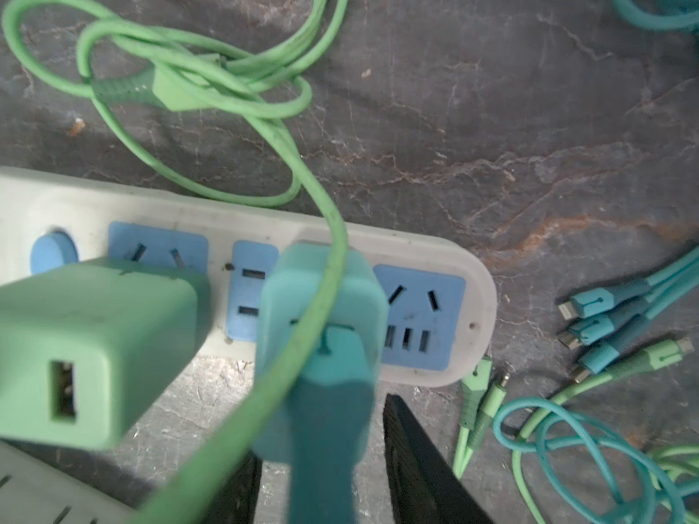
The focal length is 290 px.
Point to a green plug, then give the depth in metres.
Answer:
(63, 345), 0.055 metres

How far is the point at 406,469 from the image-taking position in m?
0.082

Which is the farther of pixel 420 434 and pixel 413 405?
pixel 413 405

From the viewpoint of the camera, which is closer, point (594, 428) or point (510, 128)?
point (510, 128)

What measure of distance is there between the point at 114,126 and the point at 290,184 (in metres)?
0.066

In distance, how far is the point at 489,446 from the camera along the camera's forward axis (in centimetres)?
15.7

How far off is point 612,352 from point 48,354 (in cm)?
19.7

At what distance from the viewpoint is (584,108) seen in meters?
0.129

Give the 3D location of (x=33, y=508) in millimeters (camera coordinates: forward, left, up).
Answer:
(119, 137, -101)

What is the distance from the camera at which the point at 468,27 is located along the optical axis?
11.8cm

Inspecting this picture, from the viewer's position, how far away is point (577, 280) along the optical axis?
14.3 cm

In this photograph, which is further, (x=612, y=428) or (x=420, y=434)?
(x=612, y=428)

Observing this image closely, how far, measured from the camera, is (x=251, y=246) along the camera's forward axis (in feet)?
0.320

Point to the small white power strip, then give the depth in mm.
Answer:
[4,204], 86 mm

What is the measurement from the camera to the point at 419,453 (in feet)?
0.248

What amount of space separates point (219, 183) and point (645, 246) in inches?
7.49

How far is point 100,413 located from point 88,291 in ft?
0.092

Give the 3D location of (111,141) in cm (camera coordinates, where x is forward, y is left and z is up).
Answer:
(11.1, 9.8, 4.7)

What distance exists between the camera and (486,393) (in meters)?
0.149

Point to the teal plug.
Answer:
(358, 299)
